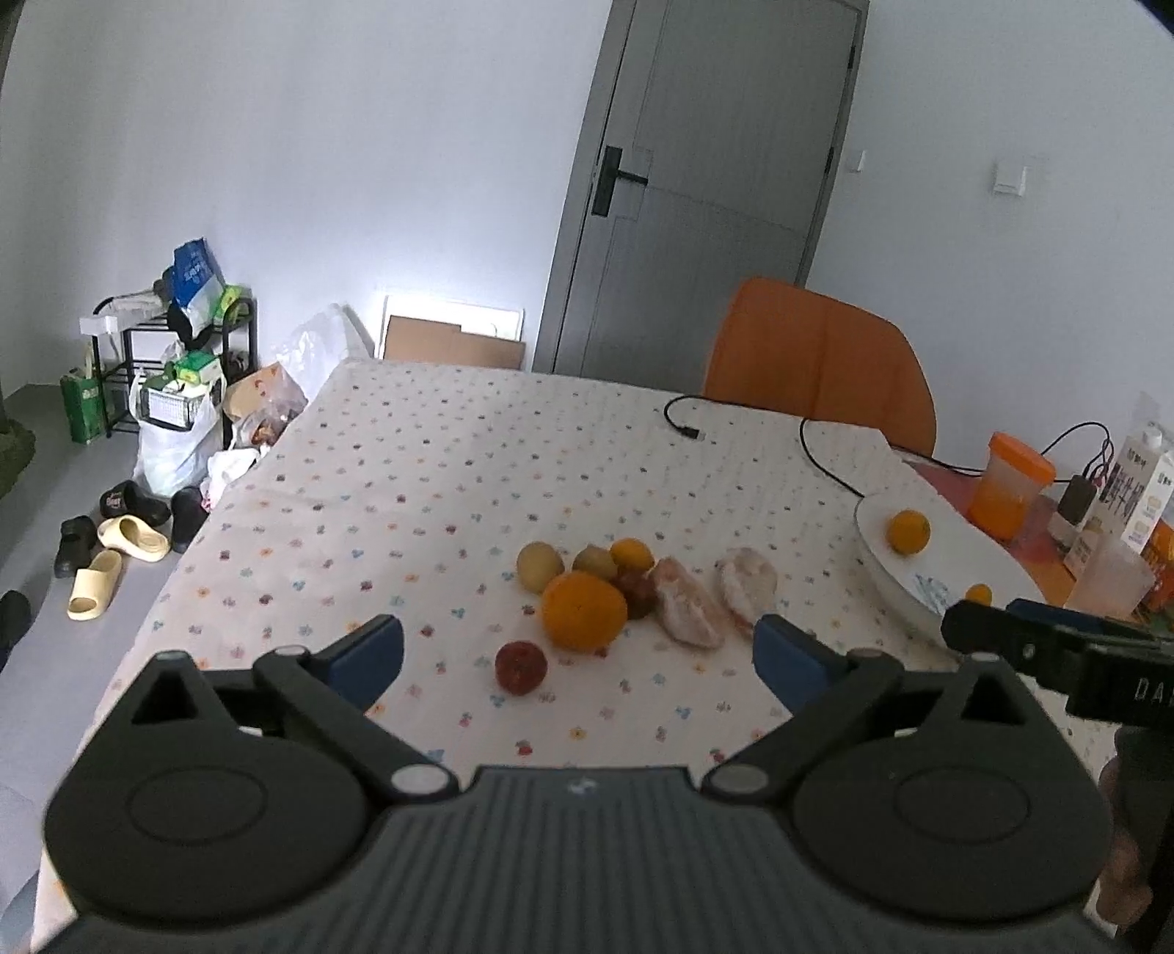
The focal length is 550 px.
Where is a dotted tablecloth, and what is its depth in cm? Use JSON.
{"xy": [440, 470], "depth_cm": 39.0}
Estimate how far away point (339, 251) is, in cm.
150.1
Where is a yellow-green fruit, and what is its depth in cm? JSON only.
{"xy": [539, 565], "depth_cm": 29.5}
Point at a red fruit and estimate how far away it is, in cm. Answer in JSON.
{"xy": [520, 667], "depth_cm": 23.1}
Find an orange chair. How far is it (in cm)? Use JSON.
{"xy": [818, 363], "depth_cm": 85.4}
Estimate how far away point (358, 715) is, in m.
0.07
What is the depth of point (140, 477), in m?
1.28
